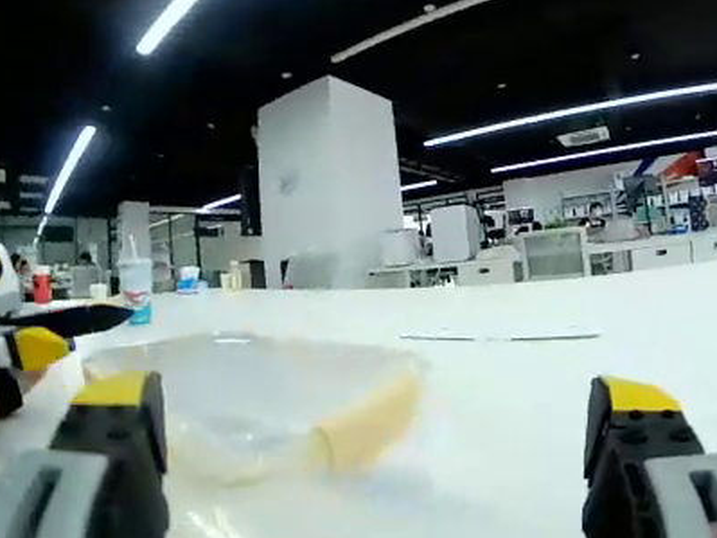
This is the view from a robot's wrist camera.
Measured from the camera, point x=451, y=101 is 4.0 m away.
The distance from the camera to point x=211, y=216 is 5.8 m.
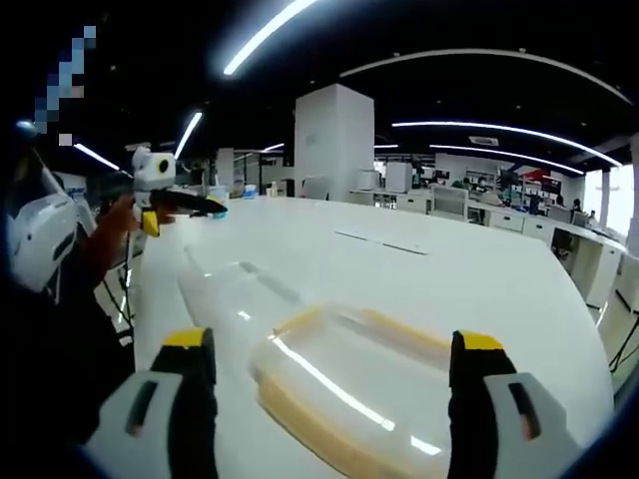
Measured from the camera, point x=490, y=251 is 0.5 m away.
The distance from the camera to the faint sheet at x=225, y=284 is 0.3 m.
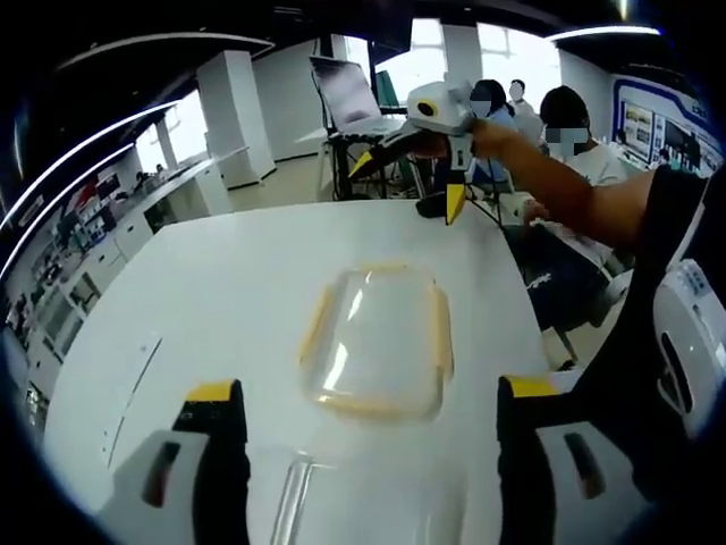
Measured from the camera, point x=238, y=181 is 3.4 m away.
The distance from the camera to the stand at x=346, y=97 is 0.5 m.
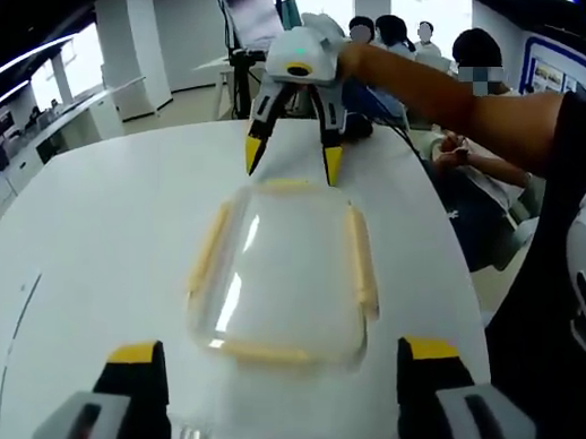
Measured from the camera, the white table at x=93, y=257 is 0.2 m away.
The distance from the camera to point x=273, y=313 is 0.2 m.
